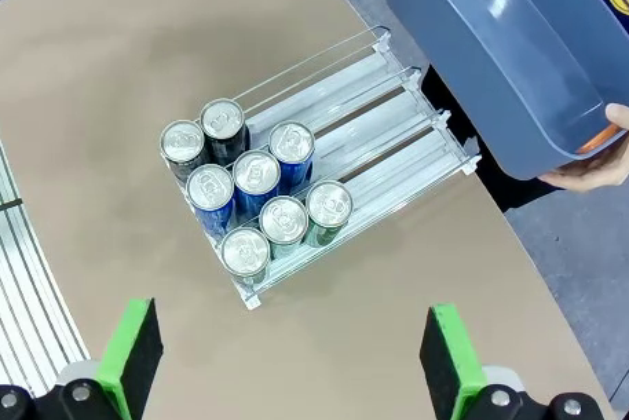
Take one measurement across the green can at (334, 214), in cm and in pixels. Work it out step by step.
True size ≈ 4.4 cm
Edge pixels: (308, 213), (349, 215)
Size in the image = √((349 − 308)² + (215 − 213)²) = 41 px
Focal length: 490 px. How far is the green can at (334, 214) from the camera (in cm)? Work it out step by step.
Distance from the camera = focal length × true size / size in the image = 490 × 4.4 / 41 = 52.6 cm
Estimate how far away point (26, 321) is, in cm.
72.9
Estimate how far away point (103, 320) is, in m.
0.613
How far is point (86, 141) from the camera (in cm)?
69.0
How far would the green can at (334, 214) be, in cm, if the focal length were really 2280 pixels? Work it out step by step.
Distance from the camera = focal length × true size / size in the image = 2280 × 4.4 / 41 = 244.7 cm
